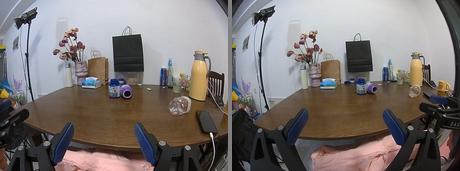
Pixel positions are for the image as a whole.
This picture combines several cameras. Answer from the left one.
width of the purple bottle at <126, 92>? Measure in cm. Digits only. 6.1
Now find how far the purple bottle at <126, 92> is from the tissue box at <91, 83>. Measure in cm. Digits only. 34.6
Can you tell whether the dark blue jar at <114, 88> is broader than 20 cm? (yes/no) No.
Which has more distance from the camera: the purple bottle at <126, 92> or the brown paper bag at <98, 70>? brown paper bag
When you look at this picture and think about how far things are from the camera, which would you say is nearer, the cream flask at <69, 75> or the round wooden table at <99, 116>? round wooden table
